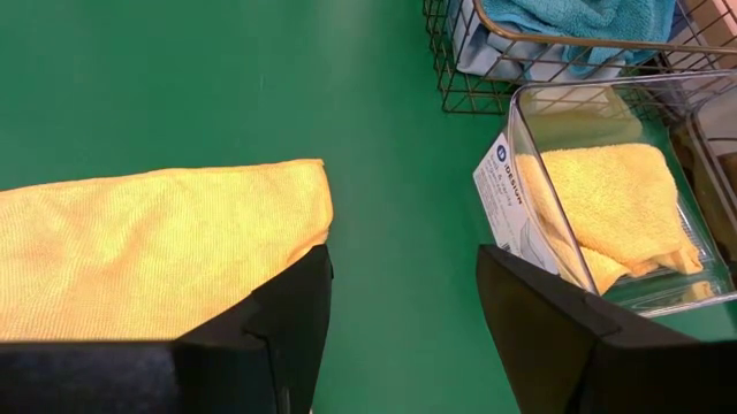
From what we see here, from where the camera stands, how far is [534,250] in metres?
0.251

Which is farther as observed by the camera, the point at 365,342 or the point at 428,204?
the point at 428,204

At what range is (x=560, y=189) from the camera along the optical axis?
0.957 feet

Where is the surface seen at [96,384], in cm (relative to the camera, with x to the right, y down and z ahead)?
(-2.5, 1.7, 3.4)

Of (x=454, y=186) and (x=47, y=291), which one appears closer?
(x=47, y=291)

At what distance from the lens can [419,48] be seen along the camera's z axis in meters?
0.388

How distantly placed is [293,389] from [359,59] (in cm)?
35.2

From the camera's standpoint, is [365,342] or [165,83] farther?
[165,83]

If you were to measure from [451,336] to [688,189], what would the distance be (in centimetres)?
30.2

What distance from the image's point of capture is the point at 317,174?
301 millimetres

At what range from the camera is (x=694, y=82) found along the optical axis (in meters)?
0.307

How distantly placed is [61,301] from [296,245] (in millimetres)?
152

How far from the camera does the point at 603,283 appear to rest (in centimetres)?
26.9

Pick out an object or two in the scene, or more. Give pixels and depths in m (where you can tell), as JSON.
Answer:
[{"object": "clear-walled bin", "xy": [524, 190]}, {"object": "folded yellow towel", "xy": [610, 201], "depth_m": 0.292}]

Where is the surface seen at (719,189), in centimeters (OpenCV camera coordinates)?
(34.7, -1.8, 36.3)

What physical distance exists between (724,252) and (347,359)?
1.224 feet

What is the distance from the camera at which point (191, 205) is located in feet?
0.914

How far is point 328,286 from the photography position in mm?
97
